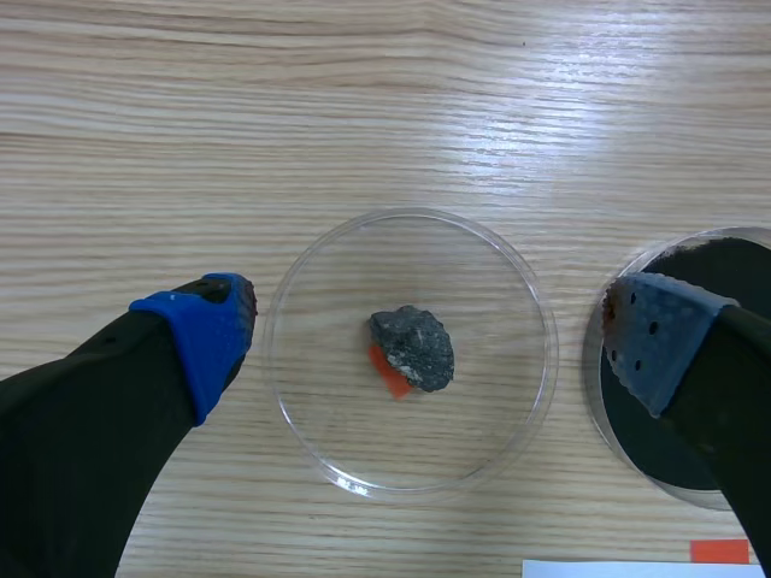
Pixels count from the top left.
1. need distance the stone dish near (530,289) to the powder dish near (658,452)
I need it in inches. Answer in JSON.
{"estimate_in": 2.7}
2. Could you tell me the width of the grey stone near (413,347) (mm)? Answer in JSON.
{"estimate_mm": 20}
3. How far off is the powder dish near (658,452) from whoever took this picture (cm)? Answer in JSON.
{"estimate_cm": 15.4}
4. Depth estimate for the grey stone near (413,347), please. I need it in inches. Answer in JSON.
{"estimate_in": 5.6}
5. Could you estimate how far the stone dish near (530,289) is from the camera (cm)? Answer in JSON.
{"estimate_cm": 15.5}
